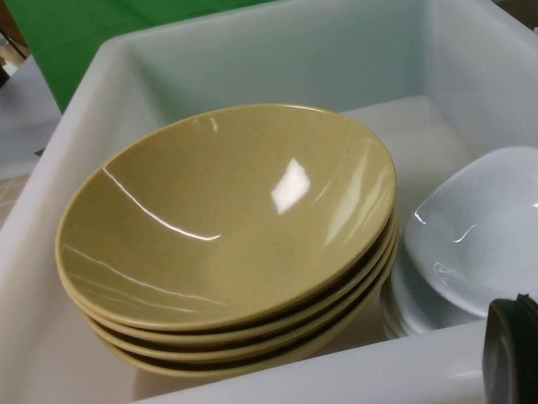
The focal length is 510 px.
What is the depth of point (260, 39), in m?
0.584
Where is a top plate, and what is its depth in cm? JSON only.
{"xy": [229, 215], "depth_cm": 42.2}
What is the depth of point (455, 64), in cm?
53.7
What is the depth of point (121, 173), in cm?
38.6
